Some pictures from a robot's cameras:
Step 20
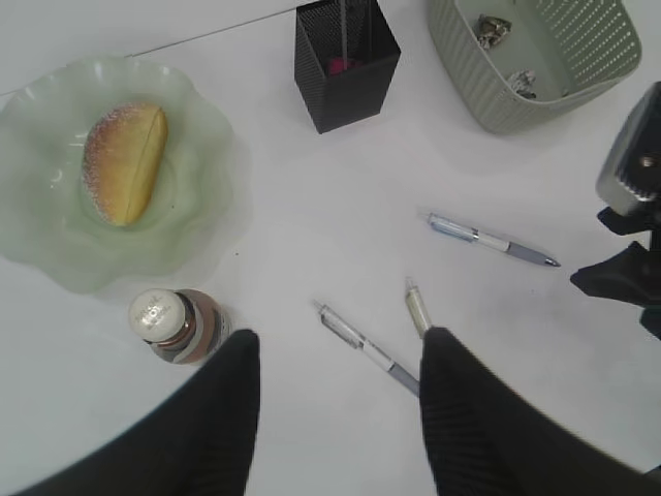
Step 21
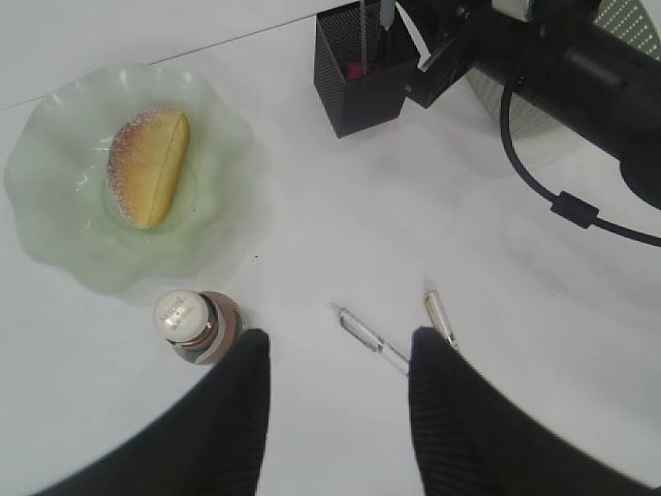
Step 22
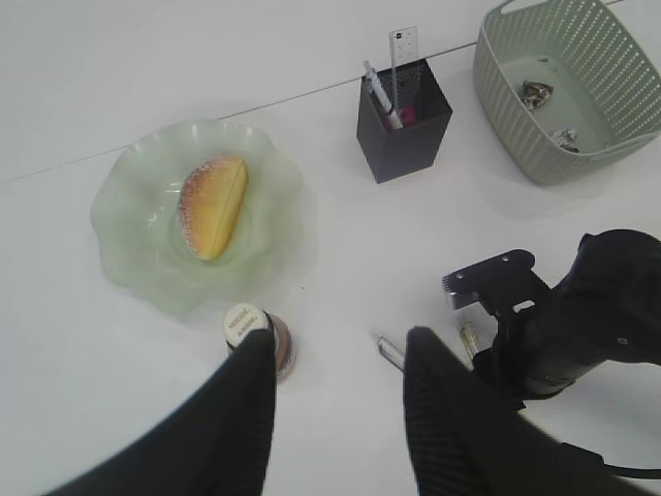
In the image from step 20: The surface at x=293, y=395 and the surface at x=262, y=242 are 0.15 m apart.
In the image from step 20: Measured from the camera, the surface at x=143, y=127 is 0.46 m away.
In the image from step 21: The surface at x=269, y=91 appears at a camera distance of 0.55 m.
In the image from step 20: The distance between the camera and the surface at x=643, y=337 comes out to 0.50 m.
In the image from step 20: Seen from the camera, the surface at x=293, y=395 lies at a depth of 0.46 m.
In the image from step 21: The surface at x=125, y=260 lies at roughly 0.47 m from the camera.
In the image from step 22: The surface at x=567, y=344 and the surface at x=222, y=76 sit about 0.51 m from each other.
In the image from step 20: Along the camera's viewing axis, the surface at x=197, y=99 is 0.48 m out.
